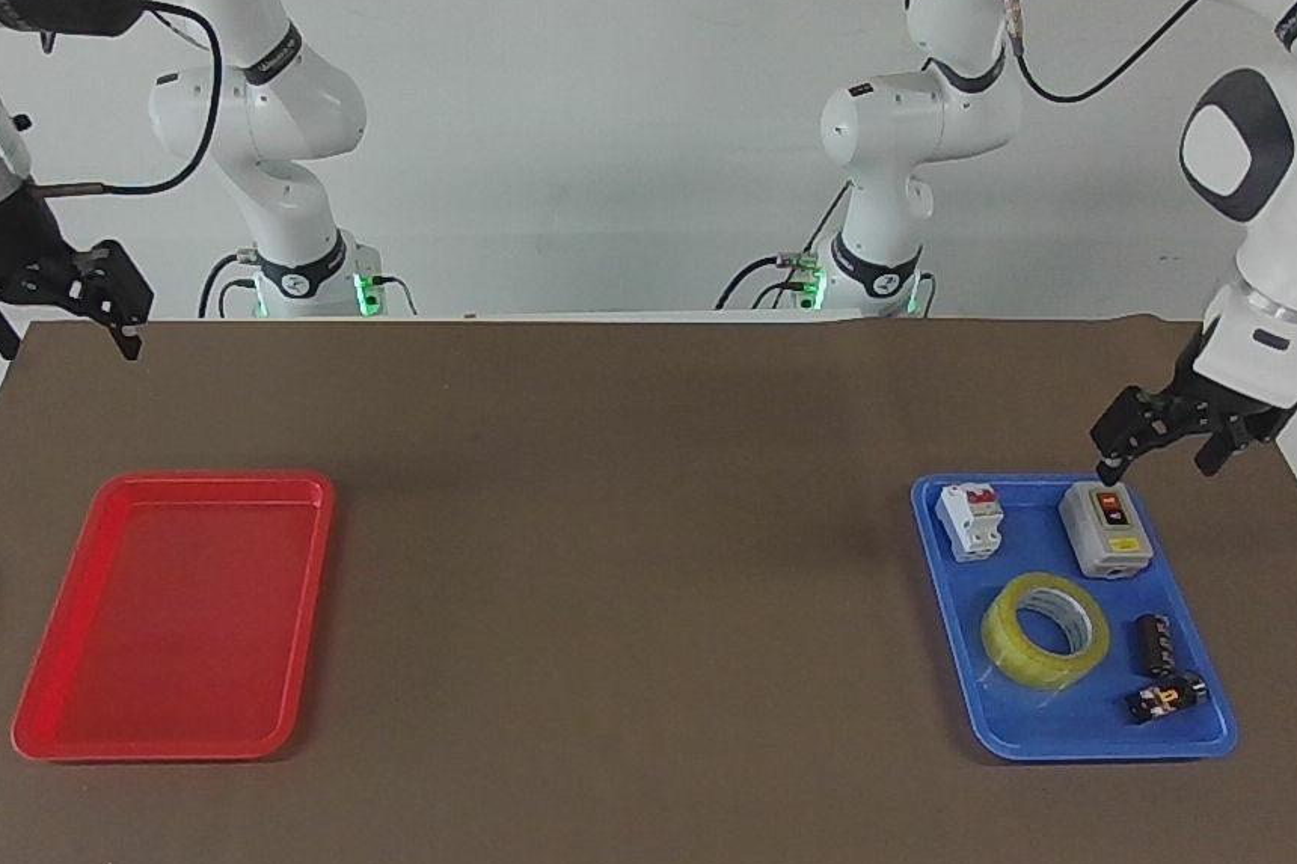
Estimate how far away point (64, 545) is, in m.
1.014
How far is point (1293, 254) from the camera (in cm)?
59.2
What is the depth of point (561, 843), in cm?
84.9
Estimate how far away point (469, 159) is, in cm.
174.2
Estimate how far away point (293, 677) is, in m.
0.927
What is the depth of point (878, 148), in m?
1.120
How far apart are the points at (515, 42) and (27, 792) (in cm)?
131.4
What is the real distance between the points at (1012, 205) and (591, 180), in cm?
85.9
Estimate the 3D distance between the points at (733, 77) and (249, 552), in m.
1.182
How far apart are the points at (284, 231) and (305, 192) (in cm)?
5.8
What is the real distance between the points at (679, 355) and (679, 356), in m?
0.002
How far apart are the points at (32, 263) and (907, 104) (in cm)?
94.5
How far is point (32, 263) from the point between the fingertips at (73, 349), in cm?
12.3
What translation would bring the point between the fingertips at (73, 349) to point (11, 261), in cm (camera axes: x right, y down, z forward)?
2.9, -3.6, -12.1
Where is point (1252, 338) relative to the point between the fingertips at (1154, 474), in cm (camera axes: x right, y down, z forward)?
-4.5, -8.5, -18.2
